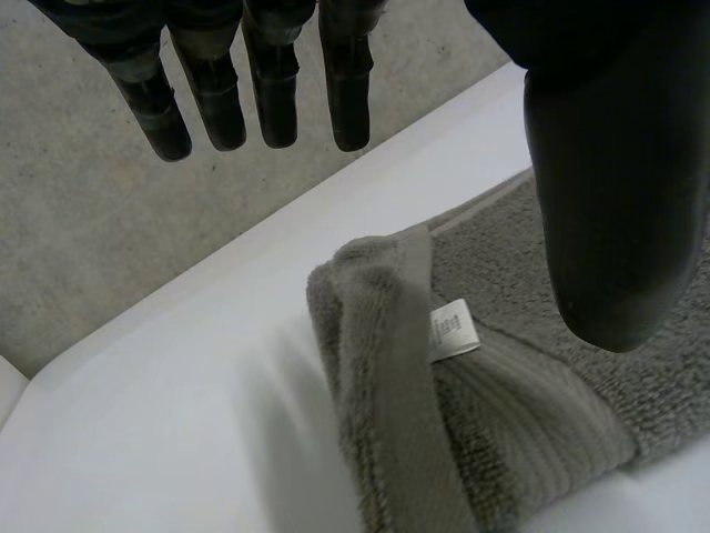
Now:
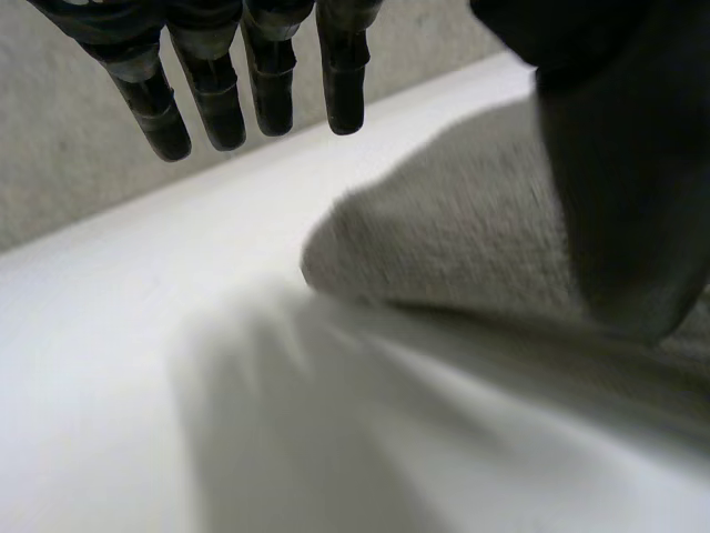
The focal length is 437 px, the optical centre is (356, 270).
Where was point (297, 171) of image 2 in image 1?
[454, 149]
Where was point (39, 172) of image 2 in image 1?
[197, 196]
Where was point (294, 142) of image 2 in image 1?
[423, 128]
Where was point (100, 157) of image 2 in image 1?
[246, 173]
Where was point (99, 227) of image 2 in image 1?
[262, 238]
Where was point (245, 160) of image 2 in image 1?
[378, 153]
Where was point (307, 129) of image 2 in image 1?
[427, 114]
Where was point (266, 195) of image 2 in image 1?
[437, 176]
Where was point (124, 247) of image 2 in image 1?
[308, 248]
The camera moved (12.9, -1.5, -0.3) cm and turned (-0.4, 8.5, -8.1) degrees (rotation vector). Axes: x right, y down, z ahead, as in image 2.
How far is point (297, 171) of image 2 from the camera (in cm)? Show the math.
Same point in image 1: (454, 149)
Lens distortion: small
Corrected for the turn = (454, 149) rotated by (0.4, -8.5, 8.1) degrees = (404, 159)
Parallax in x = 404 - 297 = 107 px
Pixels from centre = 404 - 356 = 48 px
Depth = (focal length * move right - pixels from centre * move ahead) / parallax = (437 * 12.9 - 48 * (-0.3)) / 107 = (5637.3 - (-14.4)) / 107 = 5651.7 / 107 = 52.8 cm
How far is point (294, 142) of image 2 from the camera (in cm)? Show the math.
Same point in image 1: (423, 128)
Lens distortion: small
Corrected for the turn = (423, 128) rotated by (0.4, -8.5, 8.1) degrees = (377, 133)
Parallax in x = 377 - 294 = 83 px
Pixels from centre = 377 - 356 = 21 px
Depth = (focal length * move right - pixels from centre * move ahead) / parallax = (437 * 12.9 - 21 * (-0.3)) / 83 = (5637.3 - (-6.3)) / 83 = 5643.6 / 83 = 68.0 cm
